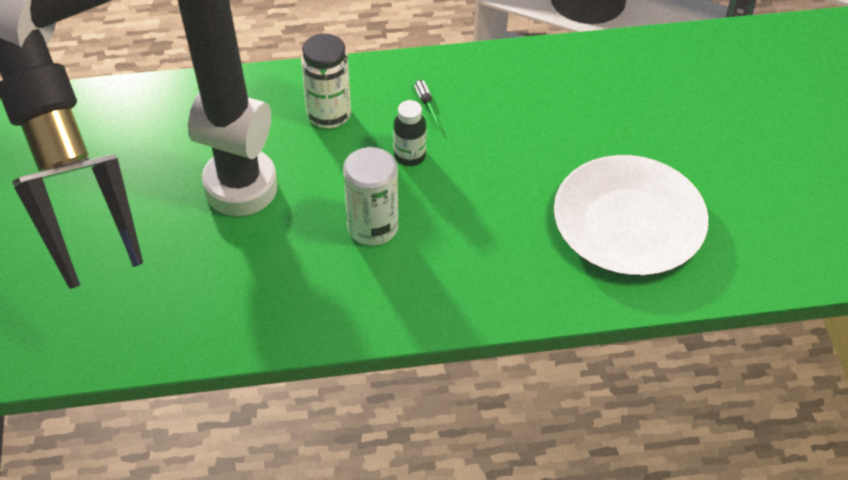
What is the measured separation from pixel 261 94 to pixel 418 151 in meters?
0.260

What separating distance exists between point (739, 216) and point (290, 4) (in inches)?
67.31

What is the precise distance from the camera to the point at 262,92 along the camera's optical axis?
5.730 feet

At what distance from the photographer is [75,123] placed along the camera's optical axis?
1.322m

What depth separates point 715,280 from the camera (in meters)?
1.550

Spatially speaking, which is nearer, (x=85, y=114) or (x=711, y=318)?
(x=711, y=318)

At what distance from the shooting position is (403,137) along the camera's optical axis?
161.9 cm

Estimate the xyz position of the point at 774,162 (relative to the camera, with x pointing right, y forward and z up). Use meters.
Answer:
(0.477, 1.672, 0.105)

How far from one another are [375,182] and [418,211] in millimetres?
143

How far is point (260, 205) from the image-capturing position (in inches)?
63.10

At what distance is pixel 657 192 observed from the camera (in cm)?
162.8

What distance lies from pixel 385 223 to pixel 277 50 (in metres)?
1.498

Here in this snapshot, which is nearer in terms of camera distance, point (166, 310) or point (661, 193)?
point (166, 310)

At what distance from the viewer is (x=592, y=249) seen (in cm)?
156.5

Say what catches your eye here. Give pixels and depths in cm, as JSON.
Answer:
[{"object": "screwdriver", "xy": [425, 97], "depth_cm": 172.3}, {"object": "jar", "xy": [326, 80], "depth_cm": 162.5}]

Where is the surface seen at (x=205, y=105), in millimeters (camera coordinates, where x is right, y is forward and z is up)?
(-263, 1478, 162)

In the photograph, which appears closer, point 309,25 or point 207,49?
point 207,49

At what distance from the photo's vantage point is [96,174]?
136.5cm
